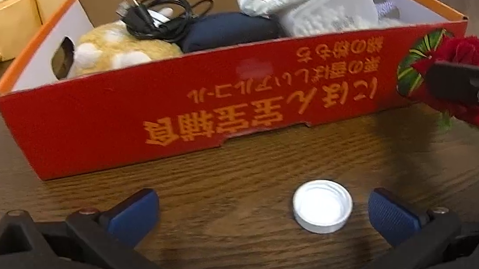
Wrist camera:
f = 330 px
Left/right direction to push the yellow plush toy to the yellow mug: left.
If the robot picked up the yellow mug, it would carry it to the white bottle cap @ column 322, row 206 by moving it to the right in the frame.
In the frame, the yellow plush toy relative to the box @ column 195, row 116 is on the left.
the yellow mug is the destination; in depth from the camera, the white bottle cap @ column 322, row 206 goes farther
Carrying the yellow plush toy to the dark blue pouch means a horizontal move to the right in the frame.
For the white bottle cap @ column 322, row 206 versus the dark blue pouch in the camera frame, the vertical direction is down.
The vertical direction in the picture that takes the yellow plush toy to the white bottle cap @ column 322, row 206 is down.
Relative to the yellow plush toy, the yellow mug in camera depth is farther.
